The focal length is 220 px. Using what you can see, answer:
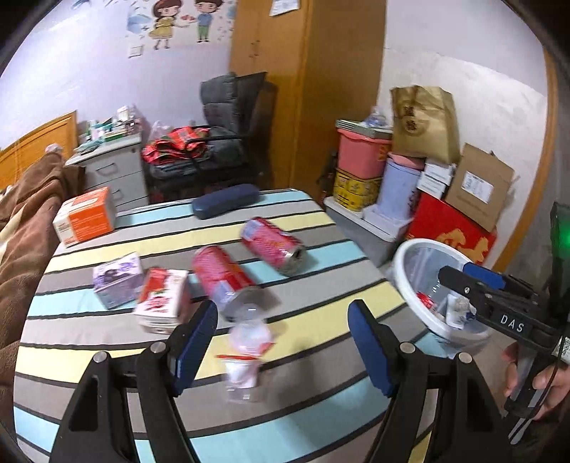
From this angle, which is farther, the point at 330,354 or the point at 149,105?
the point at 149,105

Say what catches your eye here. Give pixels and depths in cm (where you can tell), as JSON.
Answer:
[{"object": "crumpled clear wrapper", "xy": [246, 351]}, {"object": "lilac box", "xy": [116, 280], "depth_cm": 20.2}, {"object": "striped tabletop", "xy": [321, 420], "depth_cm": 14.7}, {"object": "small red-and-white carton", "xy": [162, 301], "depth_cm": 19.7}]

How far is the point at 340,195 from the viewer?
104.7cm

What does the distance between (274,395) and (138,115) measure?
4.949ft

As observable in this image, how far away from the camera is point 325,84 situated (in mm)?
730

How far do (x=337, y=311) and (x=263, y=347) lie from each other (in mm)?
100

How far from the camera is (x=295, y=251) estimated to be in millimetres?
272

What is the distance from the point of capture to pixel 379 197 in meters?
0.957

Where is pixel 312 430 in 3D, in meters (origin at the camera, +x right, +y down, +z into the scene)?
(0.027, 0.160, 0.139)

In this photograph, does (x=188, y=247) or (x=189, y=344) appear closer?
(x=189, y=344)

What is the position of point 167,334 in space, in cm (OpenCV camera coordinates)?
(-12.3, 9.6, 20.0)

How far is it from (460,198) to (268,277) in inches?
31.84

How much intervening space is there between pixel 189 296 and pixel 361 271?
0.779 feet

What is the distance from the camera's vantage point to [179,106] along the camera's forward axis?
1.089 meters

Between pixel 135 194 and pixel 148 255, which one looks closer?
pixel 148 255

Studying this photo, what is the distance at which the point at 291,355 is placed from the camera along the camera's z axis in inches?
7.94

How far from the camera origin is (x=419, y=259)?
0.384 metres

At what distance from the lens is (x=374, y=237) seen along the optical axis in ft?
3.061
